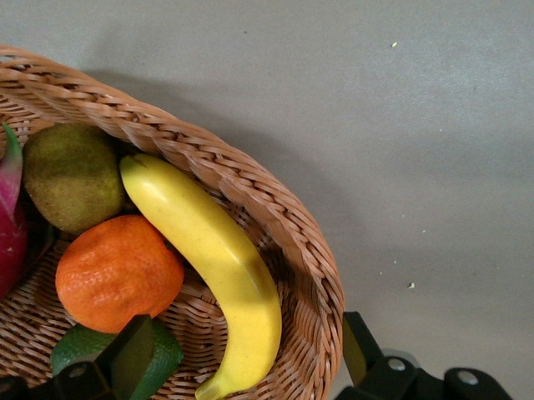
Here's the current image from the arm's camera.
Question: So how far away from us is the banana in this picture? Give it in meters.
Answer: Somewhere near 0.199m.

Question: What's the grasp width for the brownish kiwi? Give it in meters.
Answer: I'd say 0.055m.

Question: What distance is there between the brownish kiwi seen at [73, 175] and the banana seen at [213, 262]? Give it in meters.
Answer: Looks like 0.097m.

